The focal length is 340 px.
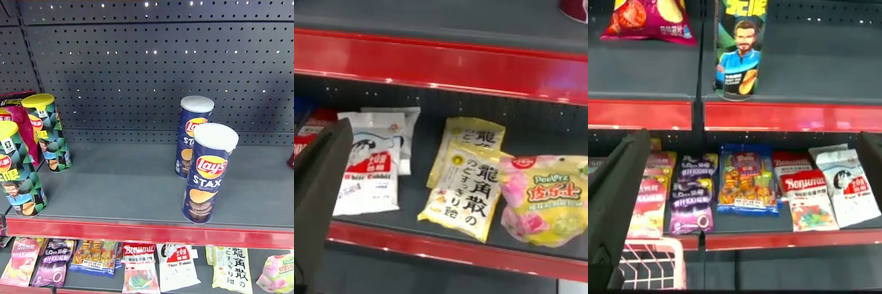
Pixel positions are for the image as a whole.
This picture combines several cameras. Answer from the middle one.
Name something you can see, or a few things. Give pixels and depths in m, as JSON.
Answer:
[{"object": "pink-green packet", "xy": [558, 198], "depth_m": 0.523}]

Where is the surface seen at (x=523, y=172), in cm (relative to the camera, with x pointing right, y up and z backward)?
(12.4, -3.8, -50.2)

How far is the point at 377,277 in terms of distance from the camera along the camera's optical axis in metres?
1.005

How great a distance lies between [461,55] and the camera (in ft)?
0.917

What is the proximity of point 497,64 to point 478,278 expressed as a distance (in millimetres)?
841

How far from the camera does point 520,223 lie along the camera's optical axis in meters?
0.563

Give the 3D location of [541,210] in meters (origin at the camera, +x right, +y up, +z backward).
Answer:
(0.161, -0.102, -0.537)

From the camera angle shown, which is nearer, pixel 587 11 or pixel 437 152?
pixel 587 11

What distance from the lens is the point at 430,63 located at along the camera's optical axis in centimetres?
28.9

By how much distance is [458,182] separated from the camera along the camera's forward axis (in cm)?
67.1

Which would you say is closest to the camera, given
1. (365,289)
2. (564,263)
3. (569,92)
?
(569,92)

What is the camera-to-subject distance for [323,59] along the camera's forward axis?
31.3cm

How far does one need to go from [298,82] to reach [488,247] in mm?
594

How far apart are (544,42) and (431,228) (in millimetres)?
447

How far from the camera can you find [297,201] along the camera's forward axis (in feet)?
0.277

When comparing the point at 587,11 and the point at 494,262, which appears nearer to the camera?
the point at 587,11

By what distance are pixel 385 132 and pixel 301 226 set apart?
645 millimetres

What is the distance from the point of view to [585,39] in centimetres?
26.9
